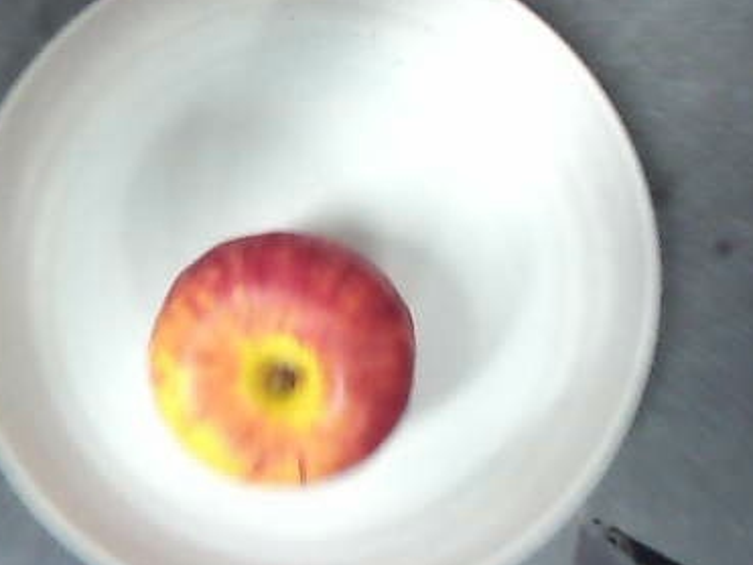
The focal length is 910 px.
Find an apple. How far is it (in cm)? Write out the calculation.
Position in the image: (283, 342)
Opposite edges: (151, 357), (413, 357)
Size in pixels = 413 - 151 = 262 px
Physical size: about 6.5 cm
Depth = focal length * physical size / size in pixels = 910 * 6.5 / 262 = 22.6 cm
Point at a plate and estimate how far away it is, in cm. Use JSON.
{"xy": [350, 88], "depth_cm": 28.2}
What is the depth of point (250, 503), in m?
0.29
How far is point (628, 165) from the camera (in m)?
0.25
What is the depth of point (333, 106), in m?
0.28
